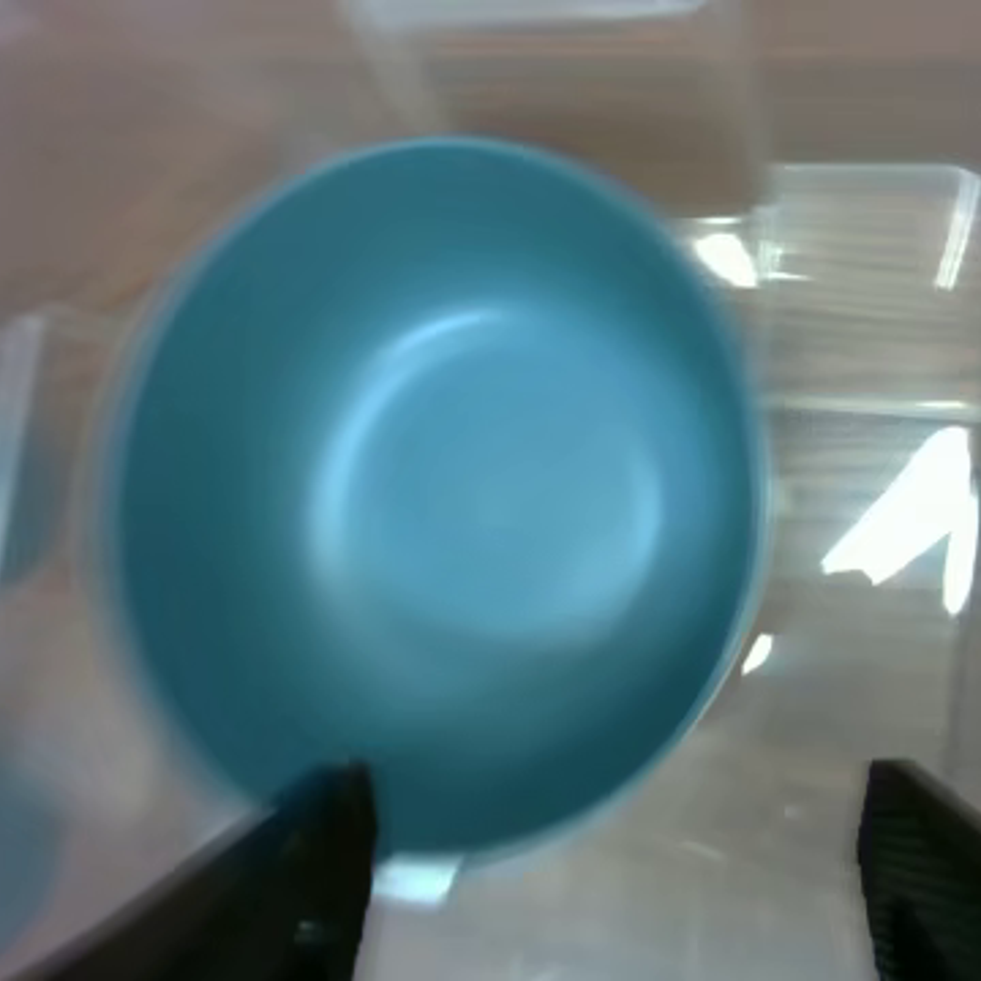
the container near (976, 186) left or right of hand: right
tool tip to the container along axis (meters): 0.209
